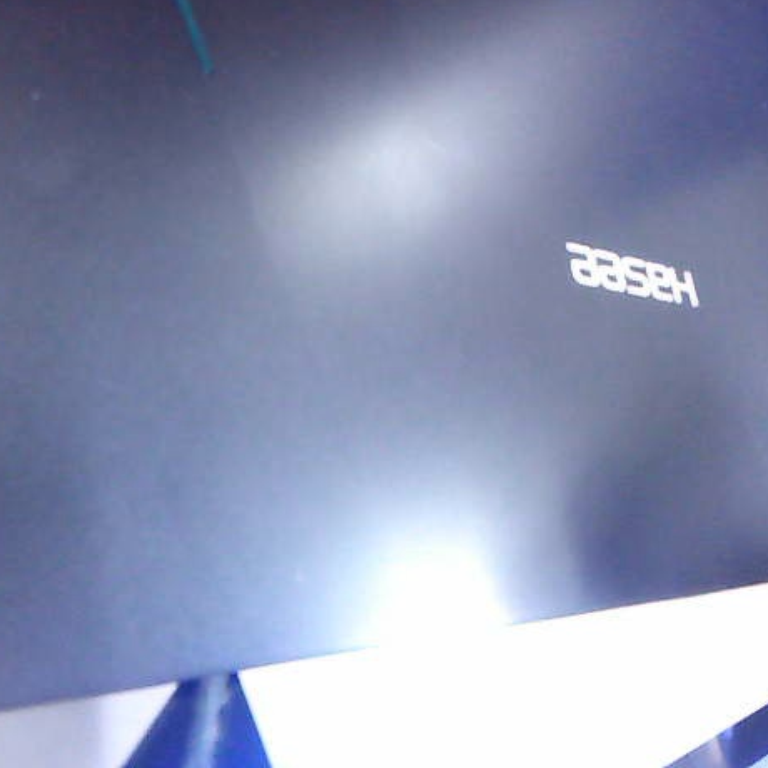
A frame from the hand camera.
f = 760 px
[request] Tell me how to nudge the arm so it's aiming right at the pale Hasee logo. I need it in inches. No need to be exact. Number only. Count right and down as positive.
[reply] [3, -1]
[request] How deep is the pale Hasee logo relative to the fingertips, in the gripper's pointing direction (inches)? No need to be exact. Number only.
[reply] 4
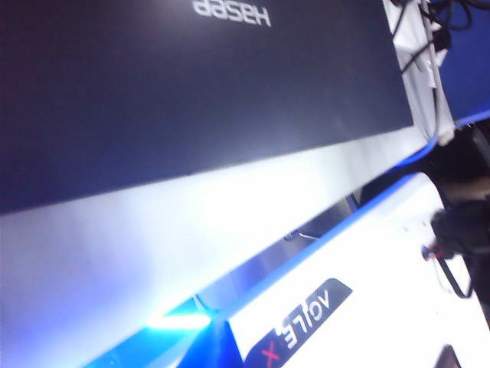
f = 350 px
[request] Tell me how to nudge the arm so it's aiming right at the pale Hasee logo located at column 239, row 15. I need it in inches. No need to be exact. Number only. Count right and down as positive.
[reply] [0, -3]
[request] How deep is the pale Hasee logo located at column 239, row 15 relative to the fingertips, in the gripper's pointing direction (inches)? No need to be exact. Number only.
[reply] 5
